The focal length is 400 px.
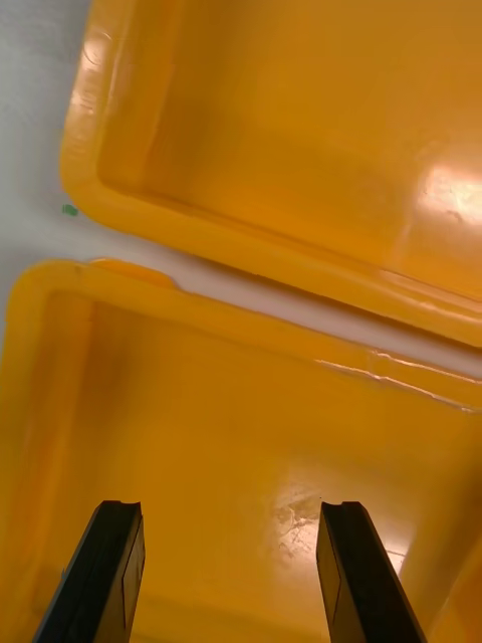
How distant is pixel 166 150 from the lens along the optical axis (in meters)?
0.221

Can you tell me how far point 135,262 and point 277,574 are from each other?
24.8cm

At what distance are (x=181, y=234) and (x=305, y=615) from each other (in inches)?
11.99

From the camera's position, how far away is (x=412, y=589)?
296 millimetres

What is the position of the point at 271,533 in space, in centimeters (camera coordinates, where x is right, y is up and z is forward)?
(2.8, -15.4, 28.4)

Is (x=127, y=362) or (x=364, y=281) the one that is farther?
(x=127, y=362)

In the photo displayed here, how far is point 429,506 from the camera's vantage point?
277mm

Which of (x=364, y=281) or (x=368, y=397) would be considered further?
(x=368, y=397)

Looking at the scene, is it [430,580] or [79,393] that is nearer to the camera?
[79,393]

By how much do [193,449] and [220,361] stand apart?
0.217ft

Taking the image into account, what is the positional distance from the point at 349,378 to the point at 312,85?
172mm

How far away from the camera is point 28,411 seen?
194 millimetres

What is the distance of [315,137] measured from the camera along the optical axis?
0.719ft

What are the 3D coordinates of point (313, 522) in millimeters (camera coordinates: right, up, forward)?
(58, -144, 281)

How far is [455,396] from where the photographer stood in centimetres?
18.9

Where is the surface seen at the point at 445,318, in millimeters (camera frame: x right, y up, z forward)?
(97, 1, 180)

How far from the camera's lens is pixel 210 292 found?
242mm

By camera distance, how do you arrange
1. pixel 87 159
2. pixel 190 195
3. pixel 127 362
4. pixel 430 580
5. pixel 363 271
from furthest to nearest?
pixel 430 580 → pixel 127 362 → pixel 190 195 → pixel 363 271 → pixel 87 159

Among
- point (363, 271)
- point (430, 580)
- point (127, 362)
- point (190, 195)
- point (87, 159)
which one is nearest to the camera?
point (87, 159)

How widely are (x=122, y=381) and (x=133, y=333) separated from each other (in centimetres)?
3.4

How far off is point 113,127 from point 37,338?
99mm

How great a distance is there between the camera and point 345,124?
8.55 inches

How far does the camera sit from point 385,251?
0.770 feet
